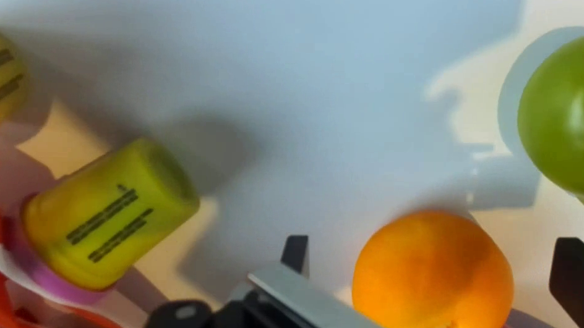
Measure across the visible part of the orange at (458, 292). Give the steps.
True size ≈ 7.3 cm
Opposite edges: (371, 238), (505, 322)
Size in pixels = √((505 − 371)² + (322 − 238)²) = 158 px
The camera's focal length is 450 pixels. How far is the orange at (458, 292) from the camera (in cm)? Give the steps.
Depth = focal length × true size ÷ size in pixels = 450 × 7.3 ÷ 158 = 20.8 cm
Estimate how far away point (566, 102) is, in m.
0.173
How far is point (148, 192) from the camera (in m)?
0.172
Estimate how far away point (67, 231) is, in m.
0.167
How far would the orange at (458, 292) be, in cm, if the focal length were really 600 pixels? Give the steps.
Depth = focal length × true size ÷ size in pixels = 600 × 7.3 ÷ 158 = 27.7 cm
